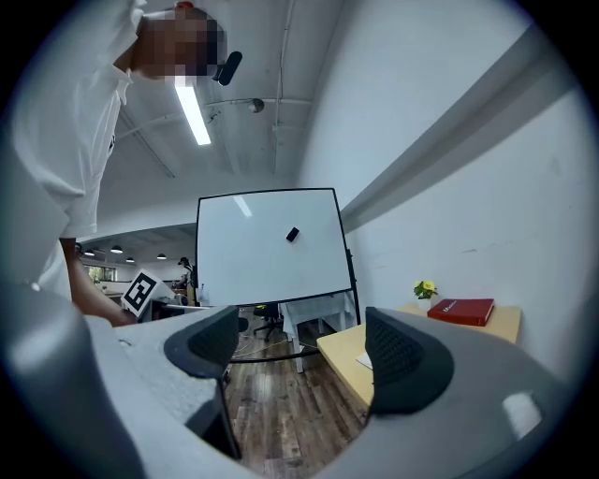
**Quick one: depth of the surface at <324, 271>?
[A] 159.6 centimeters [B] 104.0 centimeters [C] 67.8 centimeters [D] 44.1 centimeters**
B

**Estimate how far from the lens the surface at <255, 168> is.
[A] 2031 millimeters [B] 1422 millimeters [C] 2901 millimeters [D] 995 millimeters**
C

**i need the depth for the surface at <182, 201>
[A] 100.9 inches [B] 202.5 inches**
A

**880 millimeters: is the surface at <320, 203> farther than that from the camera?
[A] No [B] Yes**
B

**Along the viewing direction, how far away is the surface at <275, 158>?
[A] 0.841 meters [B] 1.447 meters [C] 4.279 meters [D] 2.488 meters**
D

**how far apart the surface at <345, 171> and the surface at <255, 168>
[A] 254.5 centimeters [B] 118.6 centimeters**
A

